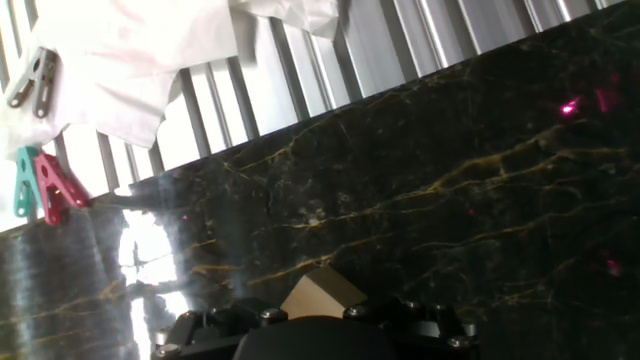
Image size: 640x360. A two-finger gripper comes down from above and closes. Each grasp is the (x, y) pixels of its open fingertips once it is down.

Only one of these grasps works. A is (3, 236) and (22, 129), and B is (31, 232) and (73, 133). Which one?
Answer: B

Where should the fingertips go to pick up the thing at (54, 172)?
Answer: [[41, 228], [60, 144]]

